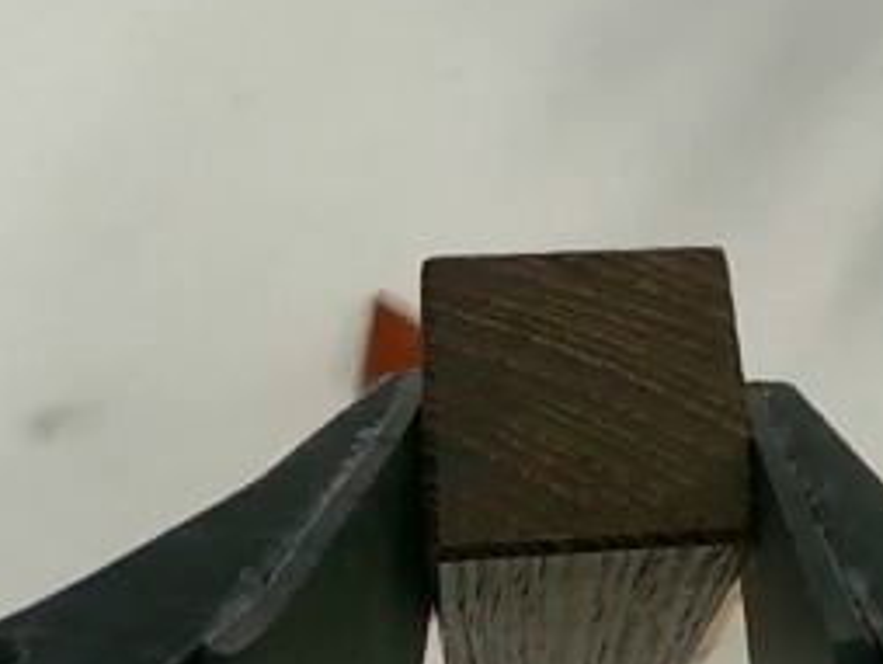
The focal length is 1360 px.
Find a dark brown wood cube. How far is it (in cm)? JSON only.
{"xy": [582, 460], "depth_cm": 12.3}
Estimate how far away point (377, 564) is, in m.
0.113
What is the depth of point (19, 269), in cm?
46.6
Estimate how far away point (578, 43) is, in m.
0.564
